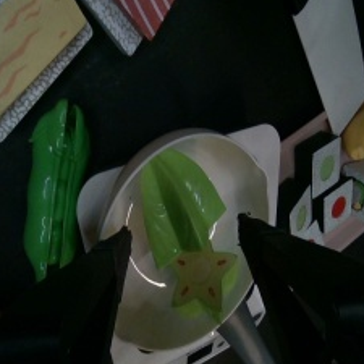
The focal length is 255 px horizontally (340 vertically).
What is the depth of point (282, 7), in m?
0.192
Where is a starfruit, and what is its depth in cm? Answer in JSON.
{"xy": [182, 227], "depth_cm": 13.9}
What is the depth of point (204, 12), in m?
0.174
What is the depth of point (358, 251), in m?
0.334
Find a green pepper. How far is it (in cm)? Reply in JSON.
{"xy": [54, 182], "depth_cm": 15.0}
